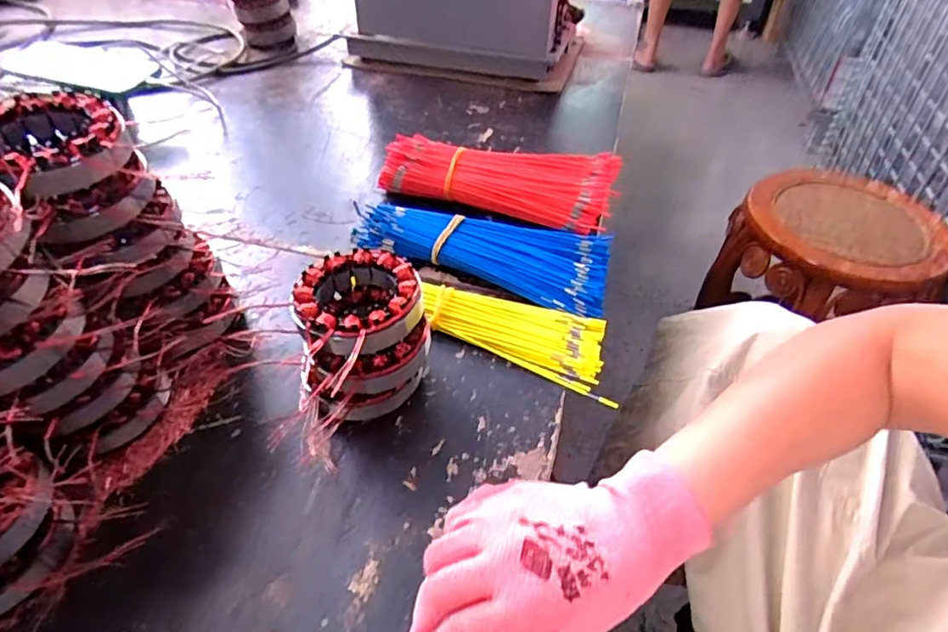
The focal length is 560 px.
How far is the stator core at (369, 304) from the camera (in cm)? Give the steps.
Opposite edges: (291, 307), (424, 307)
Real size ≈ 9.5 cm
Size in pixels = 424 - 291 = 133 px
Depth = focal length × real size / size in pixels = 560 × 9.5 / 133 = 40.0 cm
